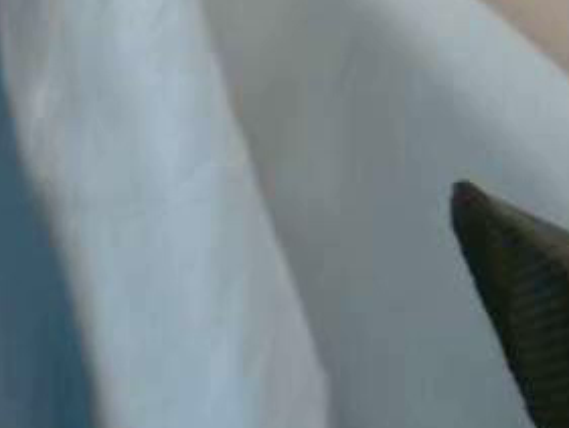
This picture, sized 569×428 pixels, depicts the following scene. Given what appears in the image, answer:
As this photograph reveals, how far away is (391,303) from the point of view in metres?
0.733

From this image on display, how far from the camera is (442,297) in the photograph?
0.676 meters

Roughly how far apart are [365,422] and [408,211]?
19.0 centimetres

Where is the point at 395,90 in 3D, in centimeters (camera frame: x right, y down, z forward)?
(11.2, -9.7, 72.8)

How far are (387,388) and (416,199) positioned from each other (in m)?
0.157

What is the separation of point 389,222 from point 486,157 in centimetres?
12.6

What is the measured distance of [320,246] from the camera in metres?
0.838

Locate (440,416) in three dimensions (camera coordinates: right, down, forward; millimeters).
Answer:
(146, 147, 679)

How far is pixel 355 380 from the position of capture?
0.788 metres

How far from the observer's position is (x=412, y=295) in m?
0.710

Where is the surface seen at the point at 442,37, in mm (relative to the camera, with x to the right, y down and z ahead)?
(151, -131, 699)

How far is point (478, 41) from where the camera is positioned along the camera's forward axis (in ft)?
2.236

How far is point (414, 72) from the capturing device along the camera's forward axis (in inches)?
27.79

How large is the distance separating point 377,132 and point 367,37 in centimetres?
8.1

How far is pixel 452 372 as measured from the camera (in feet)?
2.183

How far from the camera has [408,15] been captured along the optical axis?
73.1cm
